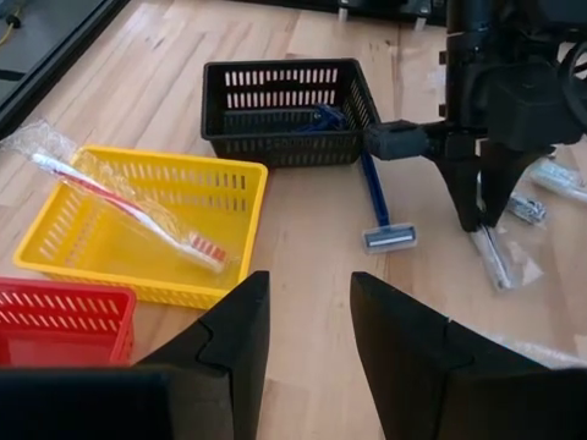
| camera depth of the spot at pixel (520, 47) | 26.5 cm |
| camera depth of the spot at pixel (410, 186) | 37.8 cm |
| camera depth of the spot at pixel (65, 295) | 24.0 cm |
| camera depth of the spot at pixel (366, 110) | 37.0 cm |
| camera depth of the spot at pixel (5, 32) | 210.8 cm |
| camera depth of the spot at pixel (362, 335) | 9.5 cm |
